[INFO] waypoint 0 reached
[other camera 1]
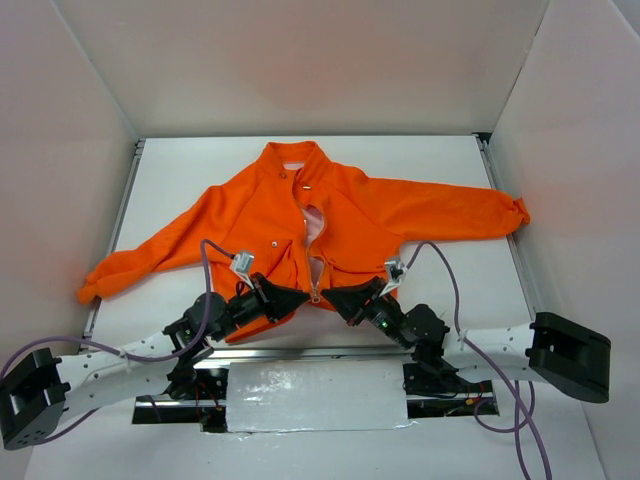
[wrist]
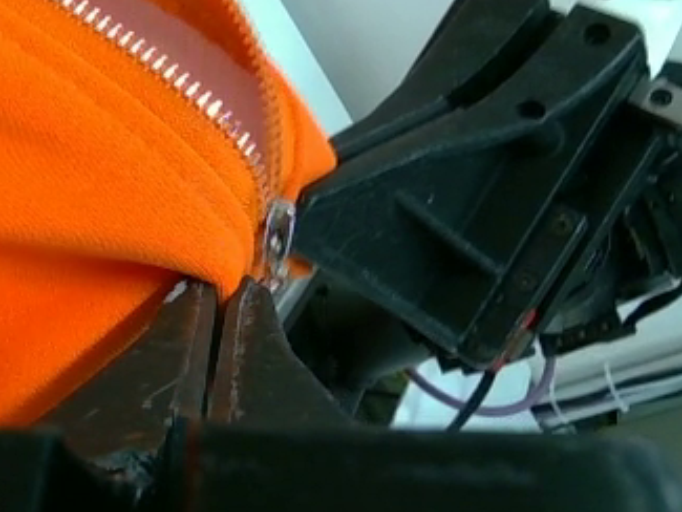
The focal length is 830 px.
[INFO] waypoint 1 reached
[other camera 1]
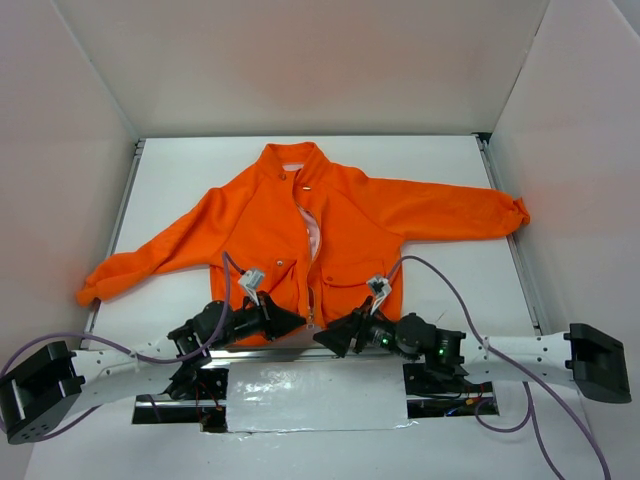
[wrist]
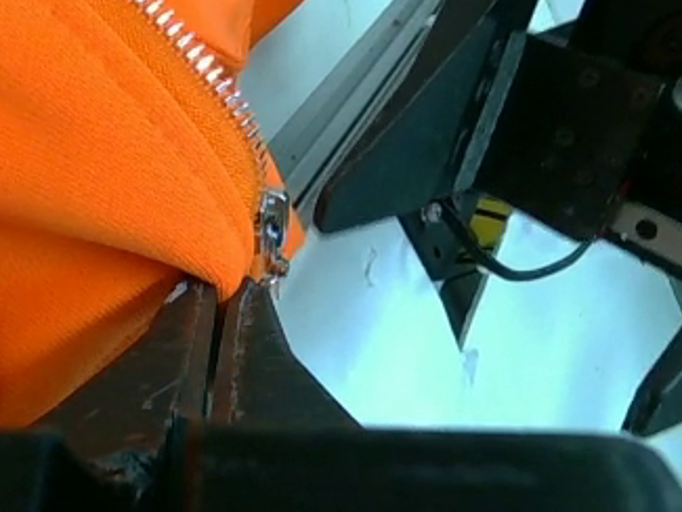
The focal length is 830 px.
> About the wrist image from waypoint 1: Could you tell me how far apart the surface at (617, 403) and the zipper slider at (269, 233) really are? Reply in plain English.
Taking depth into account, the surface at (617, 403) and the zipper slider at (269, 233) are 21.2 inches apart.
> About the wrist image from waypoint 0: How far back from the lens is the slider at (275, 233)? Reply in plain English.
The camera is separated from the slider at (275, 233) by 6.1 inches.
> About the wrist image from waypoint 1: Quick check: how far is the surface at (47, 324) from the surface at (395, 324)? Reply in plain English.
The Euclidean distance from the surface at (47, 324) to the surface at (395, 324) measures 10.1 inches.
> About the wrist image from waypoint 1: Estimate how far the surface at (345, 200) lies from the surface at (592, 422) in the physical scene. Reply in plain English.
The 3D distance between the surface at (592, 422) and the surface at (345, 200) comes to 16.7 inches.
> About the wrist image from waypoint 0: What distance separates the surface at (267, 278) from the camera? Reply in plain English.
The camera sees the surface at (267, 278) at a depth of 5.9 inches.
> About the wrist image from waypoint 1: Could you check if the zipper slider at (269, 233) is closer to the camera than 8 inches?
Yes.
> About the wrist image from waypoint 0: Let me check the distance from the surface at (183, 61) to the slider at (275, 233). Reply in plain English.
The straight-line distance between the surface at (183, 61) and the slider at (275, 233) is 1.4 inches.
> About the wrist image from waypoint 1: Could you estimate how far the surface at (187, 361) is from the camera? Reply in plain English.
The surface at (187, 361) has a depth from the camera of 4.0 inches.
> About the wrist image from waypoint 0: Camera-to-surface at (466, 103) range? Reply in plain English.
The depth of the surface at (466, 103) is 8.8 inches.
